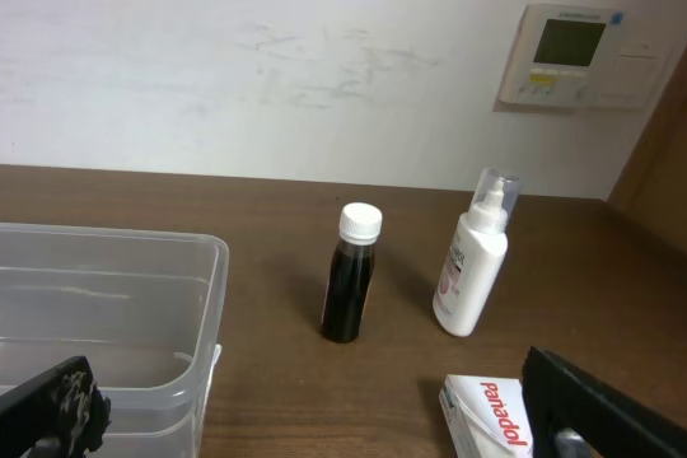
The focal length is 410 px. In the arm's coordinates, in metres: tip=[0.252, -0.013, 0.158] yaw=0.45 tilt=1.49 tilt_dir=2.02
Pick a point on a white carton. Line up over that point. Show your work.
White carton: at (482, 401)
Where the gripper would land: below the image
Gap right in the image ≈ 0.135 m
Gap up in the image ≈ 0.112 m
Image right, in the arm's axes = (cos(yaw), sin(yaw)) = (cos(0.45), sin(0.45)) = (0.900, 0.435)
Image up, in the arm's axes = (-sin(yaw), cos(yaw)) = (-0.435, 0.900)
Move = gap right × image right + gap up × image up = 0.135 × (0.900, 0.435) + 0.112 × (-0.435, 0.900) = (0.073, 0.160) m
Goal = tip + move = (0.252, -0.013) + (0.073, 0.160) = (0.325, 0.147) m
Distance to move = √(0.073² + 0.160²) = 0.176 m
Lined up to begin with (within 0.02 m)? 0.176 ≥ 0.02, so no
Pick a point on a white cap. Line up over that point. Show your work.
White cap: at (361, 216)
Where the gripper would land: below the image
Gap right in the image ≈ 0.055 m
Gap up in the image ≈ 0.202 m
Image right, in the arm's axes = (cos(yaw), sin(yaw)) = (cos(0.45), sin(0.45)) = (0.900, 0.435)
Image up, in the arm's axes = (-sin(yaw), cos(yaw)) = (-0.435, 0.900)
Move = gap right × image right + gap up × image up = 0.055 × (0.900, 0.435) + 0.202 × (-0.435, 0.900) = (-0.038, 0.206) m
Goal = tip + move = (0.252, -0.013) + (-0.038, 0.206) = (0.214, 0.193) m
Distance to move = √((-0.038)² + 0.206²) = 0.209 m
Lined up to begin with (within 0.02 m)? 0.209 ≥ 0.02, so no
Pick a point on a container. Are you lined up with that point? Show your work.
Container: at (17, 297)
Where the gripper would land: below the image
Gap right in the image ≈ -0.187 m
Gap up in the image ≈ 0.165 m
Image right, in the arm's axes = (cos(yaw), sin(yaw)) = (cos(0.45), sin(0.45)) = (0.900, 0.435)
Image up, in the arm's axes = (-sin(yaw), cos(yaw)) = (-0.435, 0.900)
Move = gap right × image right + gap up × image up = -0.187 × (0.900, 0.435) + 0.165 × (-0.435, 0.900) = (-0.240, 0.067) m
Goal = tip + move = (0.252, -0.013) + (-0.240, 0.067) = (0.012, 0.054) m
Distance to move = √((-0.240)² + 0.067²) = 0.249 m
Lined up (within 0.02 m)? 0.249 ≥ 0.02, so no
